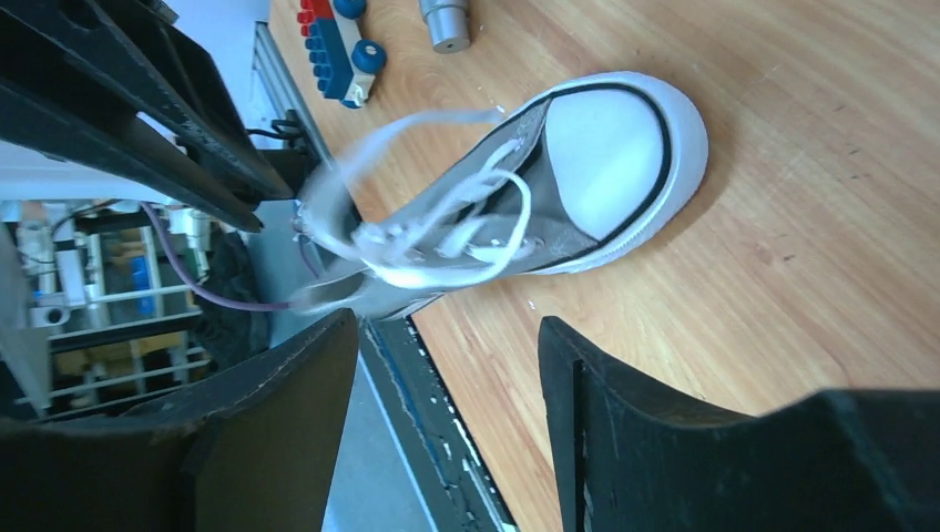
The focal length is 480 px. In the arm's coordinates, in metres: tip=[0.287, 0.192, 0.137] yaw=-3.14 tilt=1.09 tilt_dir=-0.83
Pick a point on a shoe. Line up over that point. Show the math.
Shoe: pixel (579, 176)
Going straight down, the gripper lands at: (663, 274)
Error right in the picture ≈ -0.008 m
Error up in the picture ≈ 0.045 m
Picture right, in the arm's axes = (cos(yaw), sin(yaw)) = (cos(-3.14), sin(-3.14)) = (-1.000, -0.002)
Picture up, in the arm's axes = (-sin(yaw), cos(yaw)) = (0.002, -1.000)
Move = error right * picture right + error up * picture up = -0.008 * (-1.000, -0.002) + 0.045 * (0.002, -1.000) = (0.008, -0.045) m
New position = tip + move = (0.287, 0.192) + (0.008, -0.045) = (0.295, 0.147) m
Length of the move = sqrt(0.008^2 + (-0.045)^2) = 0.046 m
Lined up before moving (within 0.02 m)? 0.046 >= 0.02, so no
